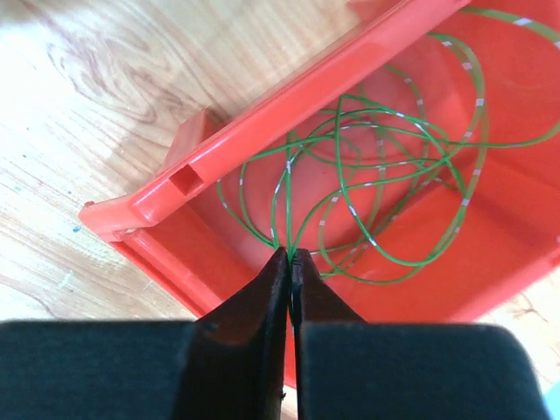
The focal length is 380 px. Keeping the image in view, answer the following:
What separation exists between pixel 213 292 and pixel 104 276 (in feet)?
0.238

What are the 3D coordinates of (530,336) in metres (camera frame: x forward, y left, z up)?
(0.277, -0.195, -0.099)

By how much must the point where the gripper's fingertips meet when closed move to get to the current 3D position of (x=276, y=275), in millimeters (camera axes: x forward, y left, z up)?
(-38, 7, -1)

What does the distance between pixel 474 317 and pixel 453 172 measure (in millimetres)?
81

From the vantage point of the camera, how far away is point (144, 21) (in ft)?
0.510

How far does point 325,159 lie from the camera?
0.620ft

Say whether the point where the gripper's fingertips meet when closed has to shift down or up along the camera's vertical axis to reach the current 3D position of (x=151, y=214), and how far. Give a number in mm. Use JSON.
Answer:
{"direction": "up", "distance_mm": 17}

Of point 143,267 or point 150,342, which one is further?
point 143,267

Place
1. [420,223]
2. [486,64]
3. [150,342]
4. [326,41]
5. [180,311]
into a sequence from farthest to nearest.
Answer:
[180,311] > [420,223] > [326,41] > [486,64] > [150,342]

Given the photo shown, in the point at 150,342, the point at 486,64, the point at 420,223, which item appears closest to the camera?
the point at 150,342

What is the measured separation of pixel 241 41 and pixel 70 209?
0.110m

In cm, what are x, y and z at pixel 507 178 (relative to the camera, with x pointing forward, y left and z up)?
(18.1, -11.5, 1.6)

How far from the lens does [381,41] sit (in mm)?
96

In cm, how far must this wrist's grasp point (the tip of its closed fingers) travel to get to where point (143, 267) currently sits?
6.4

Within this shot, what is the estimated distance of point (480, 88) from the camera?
0.532 ft

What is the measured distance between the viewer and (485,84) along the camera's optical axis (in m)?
0.158

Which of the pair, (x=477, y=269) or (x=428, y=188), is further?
(x=428, y=188)

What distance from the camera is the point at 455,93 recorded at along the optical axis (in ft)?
0.601

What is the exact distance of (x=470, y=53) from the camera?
0.153 meters

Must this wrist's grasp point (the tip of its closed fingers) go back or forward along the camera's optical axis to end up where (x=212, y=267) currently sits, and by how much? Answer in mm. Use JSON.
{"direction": "forward", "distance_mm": 23}

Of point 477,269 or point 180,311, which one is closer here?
point 477,269

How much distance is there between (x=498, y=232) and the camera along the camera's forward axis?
0.531ft

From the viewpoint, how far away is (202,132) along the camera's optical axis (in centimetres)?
13.9

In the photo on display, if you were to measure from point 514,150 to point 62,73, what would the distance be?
0.659 ft

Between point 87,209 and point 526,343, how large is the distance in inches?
12.42

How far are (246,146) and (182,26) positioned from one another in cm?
8.7

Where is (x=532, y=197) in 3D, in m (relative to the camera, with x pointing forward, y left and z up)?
(0.163, -0.115, 0.006)
